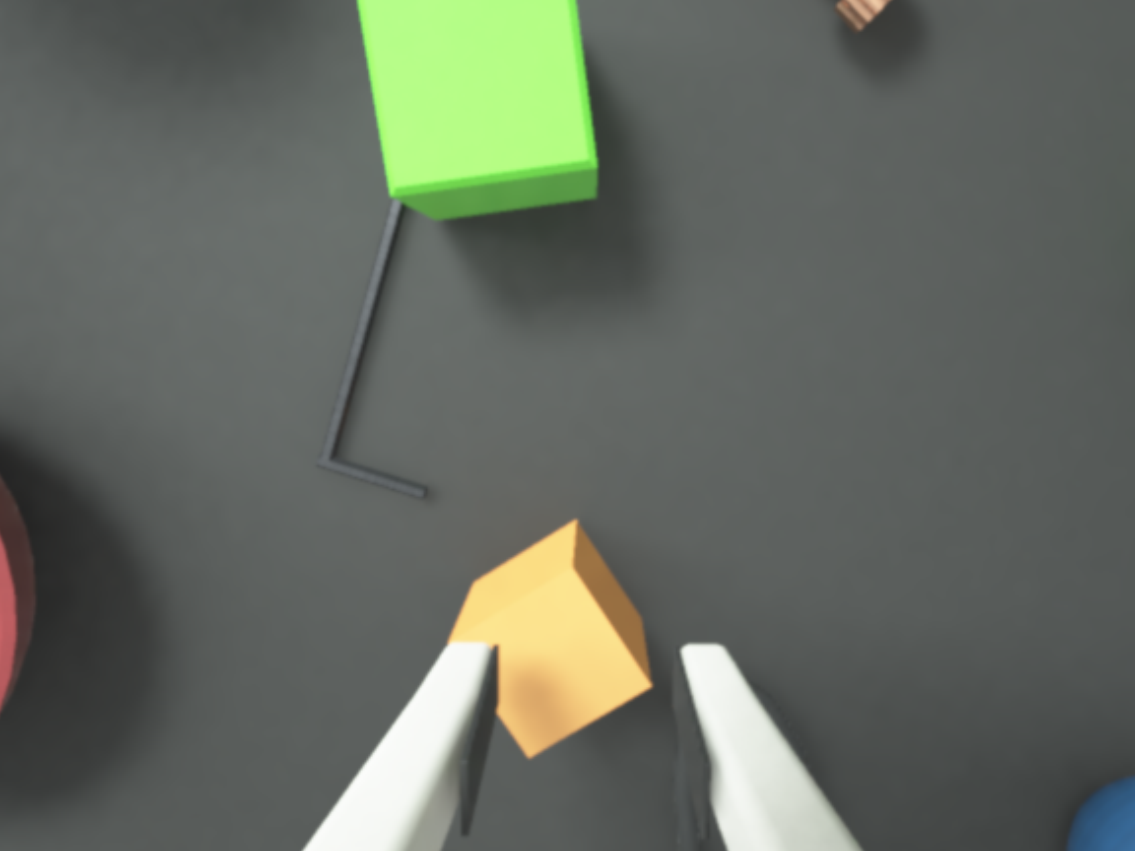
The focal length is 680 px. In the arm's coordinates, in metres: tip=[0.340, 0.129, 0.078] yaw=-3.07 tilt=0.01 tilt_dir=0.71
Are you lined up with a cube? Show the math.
Cube: pixel (556, 639)
Spot straight below the gripper: (587, 630)
Gap right in the picture ~ -0.006 m
Gap up in the picture ~ -0.002 m
Picture right, in the arm's axes = (cos(yaw), sin(yaw)) = (cos(-3.07), sin(-3.07)) = (-0.997, -0.072)
Picture up, in the arm's axes = (-sin(yaw), cos(yaw)) = (0.072, -0.997)
Move = gap right * picture right + gap up * picture up = -0.006 * (-0.997, -0.072) + (-0.002) * (0.072, -0.997) = (0.006, 0.002) m
Target = tip + move = (0.340, 0.129) + (0.006, 0.002) = (0.346, 0.131) m
Length of the move = sqrt(0.006**2 + 0.002**2) = 0.006 m
Lined up (within 0.02 m)? 0.006 < 0.02, so yes
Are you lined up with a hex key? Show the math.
Hex key: pixel (355, 363)
Spot straight below the gripper: (587, 630)
Gap right in the picture ~ -0.057 m
Gap up in the picture ~ 0.054 m
Picture right, in the arm's axes = (cos(yaw), sin(yaw)) = (cos(-3.07), sin(-3.07)) = (-0.997, -0.072)
Picture up, in the arm's axes = (-sin(yaw), cos(yaw)) = (0.072, -0.997)
Move = gap right * picture right + gap up * picture up = -0.057 * (-0.997, -0.072) + 0.054 * (0.072, -0.997) = (0.061, -0.050) m
Target = tip + move = (0.340, 0.129) + (0.061, -0.050) = (0.401, 0.079) m
Length of the move = sqrt(0.061**2 + (-0.050)**2) = 0.079 m
Lined up (within 0.02 m)? 0.079 >= 0.02, so no
